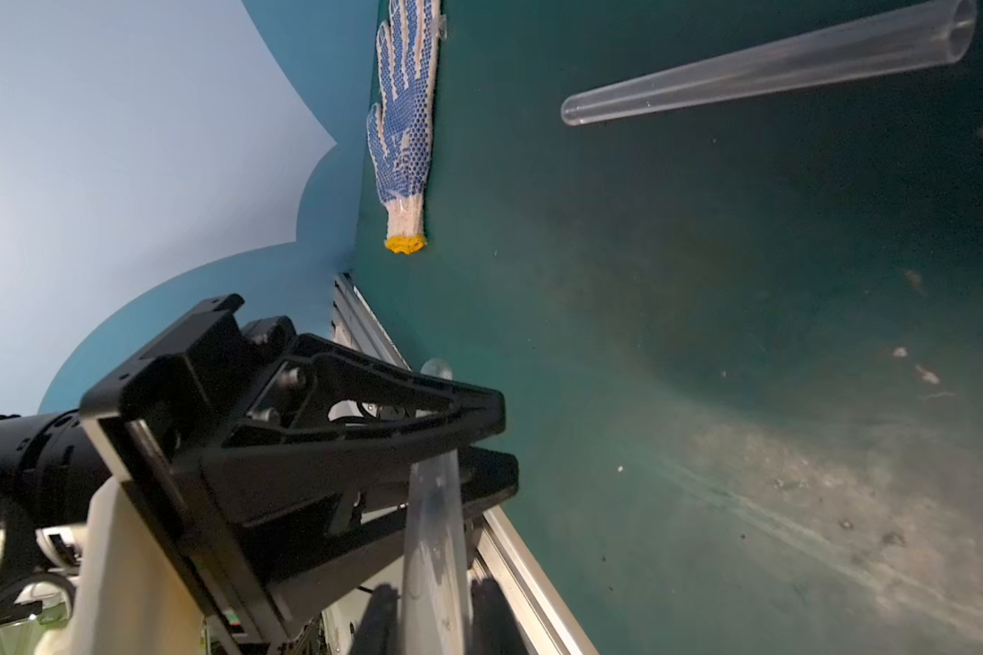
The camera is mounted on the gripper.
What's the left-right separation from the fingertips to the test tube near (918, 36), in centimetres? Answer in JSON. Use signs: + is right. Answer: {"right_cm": 13.8}
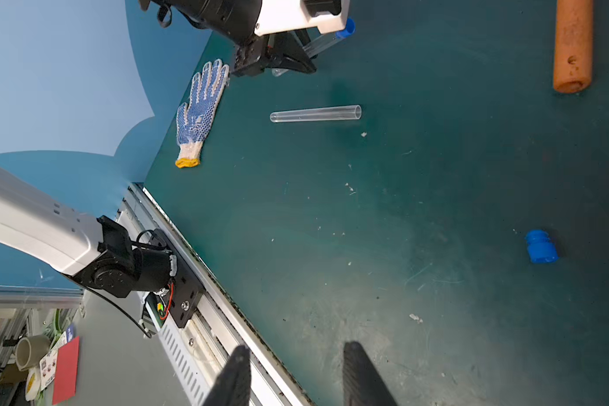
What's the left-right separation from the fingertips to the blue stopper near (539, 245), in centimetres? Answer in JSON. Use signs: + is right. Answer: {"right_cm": 17.9}
